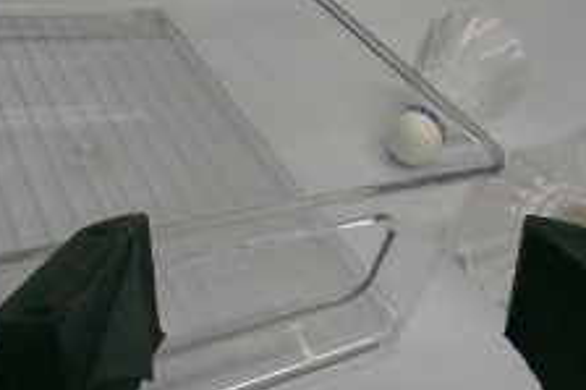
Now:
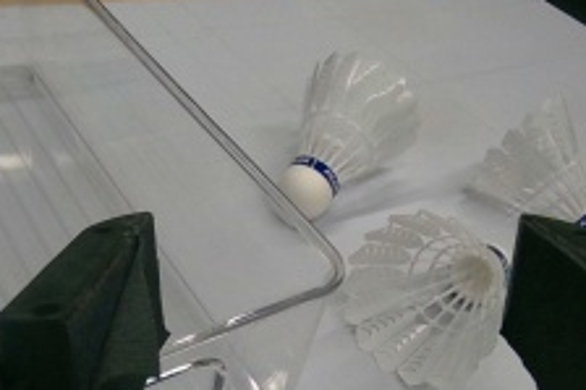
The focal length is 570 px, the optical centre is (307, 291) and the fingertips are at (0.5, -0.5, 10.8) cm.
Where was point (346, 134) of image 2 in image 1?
[460, 85]
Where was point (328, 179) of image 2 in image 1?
[439, 127]
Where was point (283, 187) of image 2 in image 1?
[397, 130]
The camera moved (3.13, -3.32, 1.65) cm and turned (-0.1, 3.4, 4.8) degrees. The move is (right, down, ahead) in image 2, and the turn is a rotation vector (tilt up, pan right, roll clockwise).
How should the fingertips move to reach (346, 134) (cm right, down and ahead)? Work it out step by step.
In image 1: (460, 85)
Lens distortion: small
With the camera's turn undone = (460, 85) rotated by (0.1, -3.4, -4.8) degrees = (407, 76)
Parallax in x = 407 - 346 = 61 px
Pixels from centre = 407 - 307 = 100 px
Depth = (focal length × move right - pixels from centre × move ahead) / parallax = (570 × 3.13 - 100 × 1.65) / 61 = (1784.1 - 165) / 61 = 1619.1 / 61 = 26.5 cm
Right of the camera = (x - centre x) × depth / focal length = (346 - 307) × 26.5 / 570 = 1.8 cm
Down from the camera = (y - centre y) × depth / focal length = (134 - 291) × 26.5 / 570 = -7.3 cm
From the fingertips = (right, down, depth) - fingertips = (1.8, -7.3, 26.5) - (0.5, -0.5, 10.8) = (1.3, -6.8, 15.7) cm
Between the fingers? no
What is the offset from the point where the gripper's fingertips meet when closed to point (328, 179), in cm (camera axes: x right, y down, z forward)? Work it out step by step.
In image 1: (439, 127)
Lens distortion: small
With the camera's turn undone = (439, 127) rotated by (0.1, -3.4, -4.8) degrees = (390, 119)
Parallax in x = 390 - 328 = 62 px
Pixels from centre = 390 - 307 = 83 px
Depth = (focal length × move right - pixels from centre × move ahead) / parallax = (570 × 3.13 - 83 × 1.65) / 62 = (1784.1 - 136.95) / 62 = 1647.15 / 62 = 26.6 cm
Right of the camera = (x - centre x) × depth / focal length = (328 - 307) × 26.6 / 570 = 1.0 cm
Down from the camera = (y - centre y) × depth / focal length = (179 - 291) × 26.6 / 570 = -5.2 cm
From the fingertips = (right, down, depth) - fingertips = (1.0, -5.2, 26.6) - (0.5, -0.5, 10.8) = (0.5, -4.7, 15.8) cm
Between the fingers? no
